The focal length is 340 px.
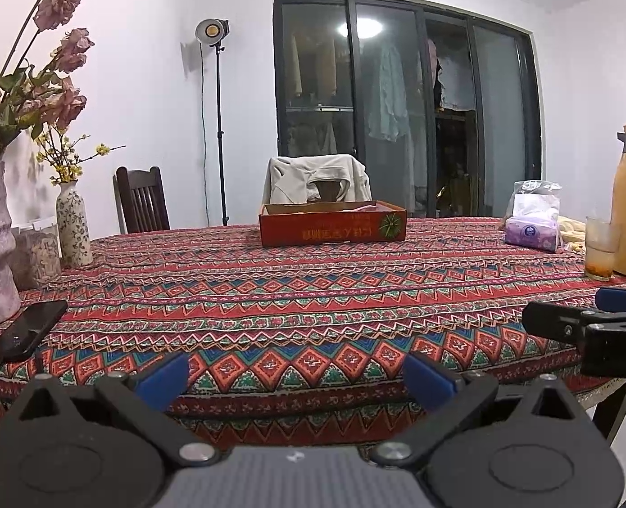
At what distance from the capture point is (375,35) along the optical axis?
222.4cm

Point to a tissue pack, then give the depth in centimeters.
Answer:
(532,233), 66.8 centimeters

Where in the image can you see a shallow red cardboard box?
[332, 228]

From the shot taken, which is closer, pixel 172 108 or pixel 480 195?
pixel 172 108

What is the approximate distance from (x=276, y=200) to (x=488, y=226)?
1021 mm

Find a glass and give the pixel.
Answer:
(601, 249)

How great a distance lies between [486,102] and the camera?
2381 millimetres

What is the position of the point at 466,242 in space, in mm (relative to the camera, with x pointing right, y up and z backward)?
(356, 29, -725)

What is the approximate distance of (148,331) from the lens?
0.339m

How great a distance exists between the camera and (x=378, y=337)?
1.068ft

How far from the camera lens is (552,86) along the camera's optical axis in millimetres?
2243

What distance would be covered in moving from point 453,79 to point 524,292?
3.292 m

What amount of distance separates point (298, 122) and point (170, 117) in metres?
1.064

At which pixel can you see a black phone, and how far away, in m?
(27, 330), 0.302 m

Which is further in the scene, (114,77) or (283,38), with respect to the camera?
(283,38)

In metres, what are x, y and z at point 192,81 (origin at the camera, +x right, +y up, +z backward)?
(-0.762, 1.129, -1.868)

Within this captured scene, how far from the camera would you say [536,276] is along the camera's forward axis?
0.484 metres

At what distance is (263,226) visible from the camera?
2.339 feet

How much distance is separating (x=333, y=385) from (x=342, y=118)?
242.2cm

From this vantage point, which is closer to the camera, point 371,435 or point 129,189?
point 371,435

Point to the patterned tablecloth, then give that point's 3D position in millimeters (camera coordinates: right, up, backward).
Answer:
(300,305), at (-16, -64, -414)

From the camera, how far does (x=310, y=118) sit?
2.375m
